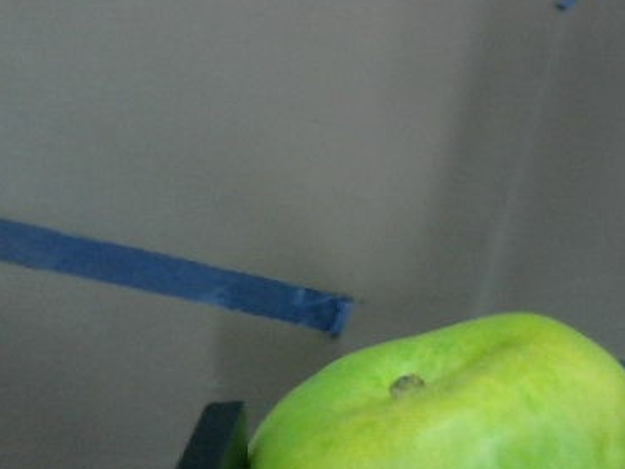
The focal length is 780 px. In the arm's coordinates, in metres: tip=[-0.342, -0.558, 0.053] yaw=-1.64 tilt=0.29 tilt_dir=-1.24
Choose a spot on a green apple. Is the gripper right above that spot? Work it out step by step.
Green apple: pixel (499, 429)
Where the gripper would land: (451, 425)
Offset right in the image ≈ -0.005 m (as if seen from straight overhead; perspective puts the point's pixel right of the landing spot)
Offset up in the image ≈ 0.012 m
Image right, in the arm's axes = (cos(yaw), sin(yaw)) = (cos(-1.64), sin(-1.64)) = (-0.069, -0.998)
Image up, in the arm's axes = (-sin(yaw), cos(yaw)) = (0.998, -0.069)
Move = offset right × image right + offset up × image up = -0.005 × (-0.069, -0.998) + 0.012 × (0.998, -0.069) = (0.012, 0.004) m
New position = tip + move = (-0.342, -0.558) + (0.012, 0.004) = (-0.330, -0.554) m
Distance to move = √(0.012² + 0.004²) = 0.013 m
Lined up (within 0.02 m)? 0.013 < 0.02, so yes
